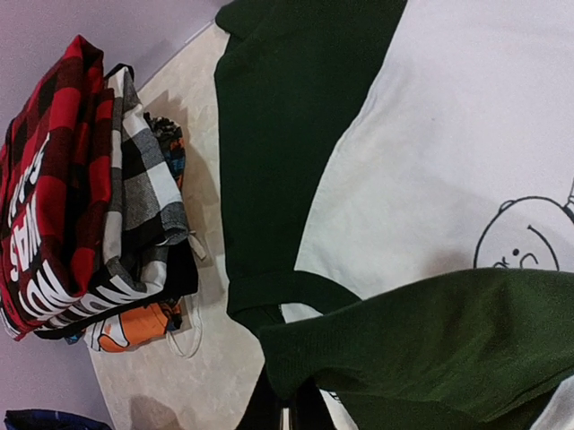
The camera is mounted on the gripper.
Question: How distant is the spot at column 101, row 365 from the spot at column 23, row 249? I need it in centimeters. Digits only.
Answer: 28.3

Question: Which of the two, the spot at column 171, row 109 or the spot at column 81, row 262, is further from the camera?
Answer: spot at column 171, row 109

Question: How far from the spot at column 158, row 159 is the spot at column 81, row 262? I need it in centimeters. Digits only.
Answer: 10.2

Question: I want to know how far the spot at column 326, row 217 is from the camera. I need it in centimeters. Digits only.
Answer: 22.5

